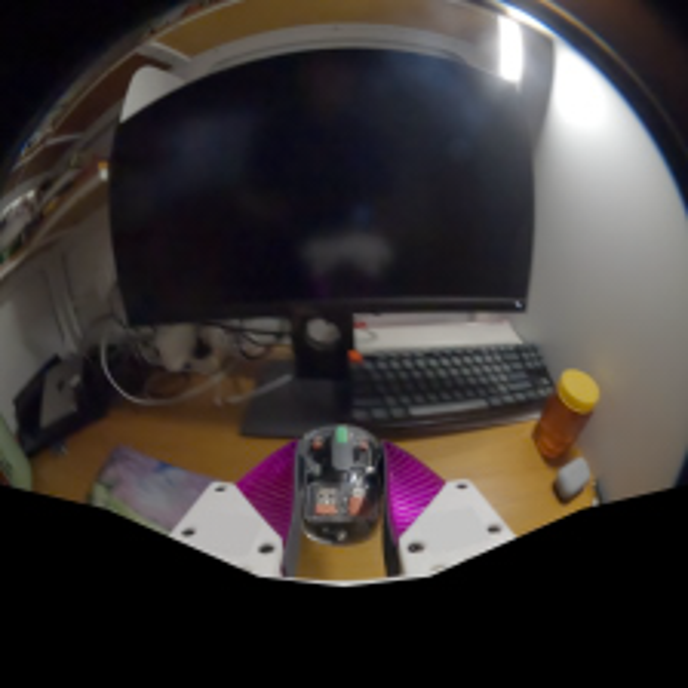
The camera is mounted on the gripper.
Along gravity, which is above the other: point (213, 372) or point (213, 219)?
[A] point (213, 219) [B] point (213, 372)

[A]

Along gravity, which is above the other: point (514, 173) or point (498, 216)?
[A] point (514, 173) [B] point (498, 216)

[A]

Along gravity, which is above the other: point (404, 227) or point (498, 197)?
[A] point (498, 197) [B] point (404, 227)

[A]

